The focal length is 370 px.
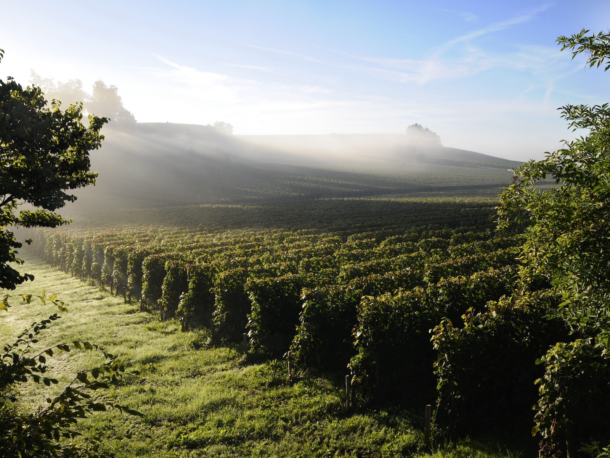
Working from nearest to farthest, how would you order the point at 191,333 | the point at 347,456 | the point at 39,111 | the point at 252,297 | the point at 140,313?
1. the point at 347,456
2. the point at 39,111
3. the point at 252,297
4. the point at 191,333
5. the point at 140,313

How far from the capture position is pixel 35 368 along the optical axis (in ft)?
10.8

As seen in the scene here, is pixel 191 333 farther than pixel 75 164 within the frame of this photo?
Yes

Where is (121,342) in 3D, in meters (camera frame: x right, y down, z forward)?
(-7.25, 4.49, 14.69)

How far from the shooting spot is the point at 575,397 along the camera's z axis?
639 cm

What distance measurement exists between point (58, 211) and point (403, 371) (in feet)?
237

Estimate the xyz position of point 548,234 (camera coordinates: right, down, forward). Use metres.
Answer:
(4.22, 0.10, 6.43)

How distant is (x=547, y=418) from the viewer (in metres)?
6.58

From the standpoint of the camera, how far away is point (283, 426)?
345 inches

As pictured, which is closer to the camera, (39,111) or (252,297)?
(39,111)

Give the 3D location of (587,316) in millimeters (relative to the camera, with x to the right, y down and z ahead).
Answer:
(4263, 1327, 5603)

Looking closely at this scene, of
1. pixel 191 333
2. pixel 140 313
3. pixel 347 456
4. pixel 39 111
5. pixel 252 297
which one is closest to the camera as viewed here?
pixel 347 456

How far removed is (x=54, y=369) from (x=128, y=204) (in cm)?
6175

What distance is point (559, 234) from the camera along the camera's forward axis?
6166mm

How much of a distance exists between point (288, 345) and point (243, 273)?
12.1 ft

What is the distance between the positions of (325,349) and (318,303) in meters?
1.33

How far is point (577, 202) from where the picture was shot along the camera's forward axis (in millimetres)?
5873

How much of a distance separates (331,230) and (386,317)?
24.0 m

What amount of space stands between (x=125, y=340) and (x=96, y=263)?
13360 mm

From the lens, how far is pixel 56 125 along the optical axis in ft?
30.1

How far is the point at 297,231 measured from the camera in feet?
105

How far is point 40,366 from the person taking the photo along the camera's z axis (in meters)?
3.29
